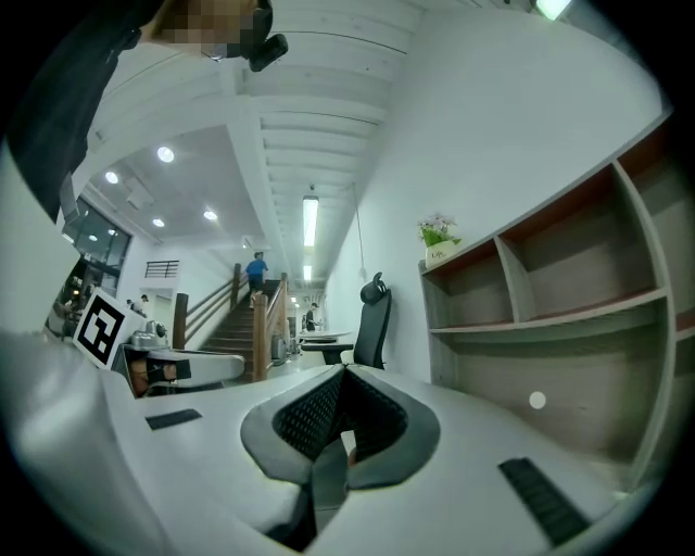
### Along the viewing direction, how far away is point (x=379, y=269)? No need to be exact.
1.3 m.

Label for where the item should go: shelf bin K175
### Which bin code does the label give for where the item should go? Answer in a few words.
K175

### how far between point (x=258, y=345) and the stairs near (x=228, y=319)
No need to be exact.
1.7 m.

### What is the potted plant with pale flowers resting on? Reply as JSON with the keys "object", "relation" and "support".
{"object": "potted plant", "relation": "on", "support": "shelf unit"}

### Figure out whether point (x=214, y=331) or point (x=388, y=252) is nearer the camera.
Point (x=388, y=252).

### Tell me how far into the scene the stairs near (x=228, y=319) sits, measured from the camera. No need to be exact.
3.0 m.

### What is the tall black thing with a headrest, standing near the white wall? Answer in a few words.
An office chair

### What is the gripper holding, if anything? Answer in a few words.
Nothing that can be seen

